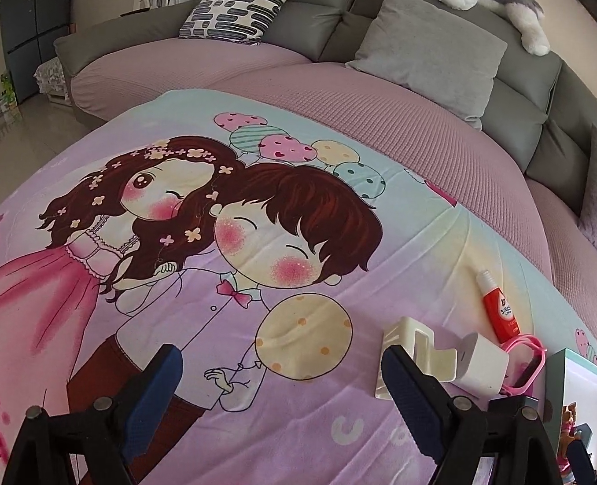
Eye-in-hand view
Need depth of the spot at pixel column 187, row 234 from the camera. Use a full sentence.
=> The spot at pixel column 187, row 234 lies at roughly 200 millimeters from the camera.
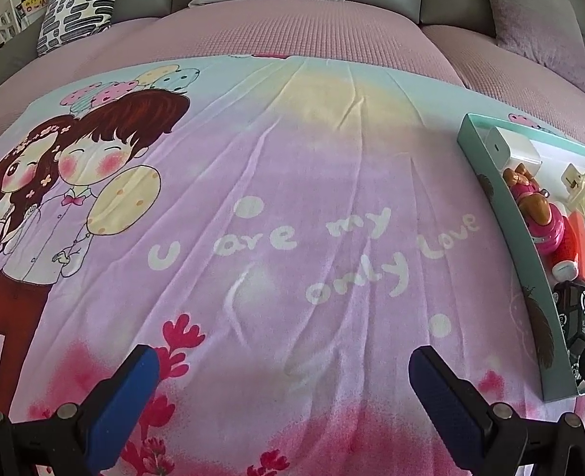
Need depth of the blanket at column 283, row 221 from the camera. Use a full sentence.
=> The blanket at column 283, row 221 lies at roughly 179 millimeters from the camera.
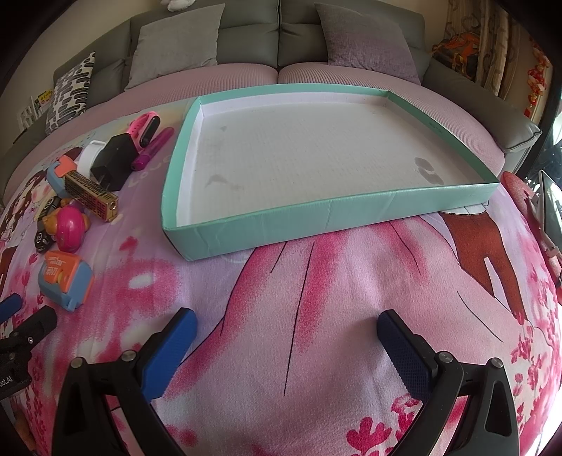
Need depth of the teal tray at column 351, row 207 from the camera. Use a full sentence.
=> The teal tray at column 351, row 207 lies at roughly 110 millimeters from the camera.
